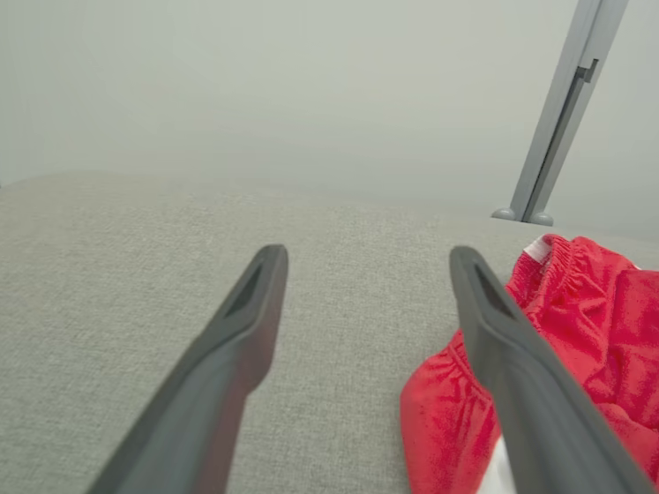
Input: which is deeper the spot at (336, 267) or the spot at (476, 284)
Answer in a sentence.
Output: The spot at (336, 267) sits farther back.
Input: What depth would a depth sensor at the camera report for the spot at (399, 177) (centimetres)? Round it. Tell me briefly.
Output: 74 cm or so.
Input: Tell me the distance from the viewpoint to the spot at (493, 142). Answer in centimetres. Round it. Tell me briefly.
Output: Depth: 68 cm.
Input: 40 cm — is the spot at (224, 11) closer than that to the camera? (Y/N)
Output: N
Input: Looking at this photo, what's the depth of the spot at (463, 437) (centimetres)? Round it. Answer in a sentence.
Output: I'd estimate 19 cm.
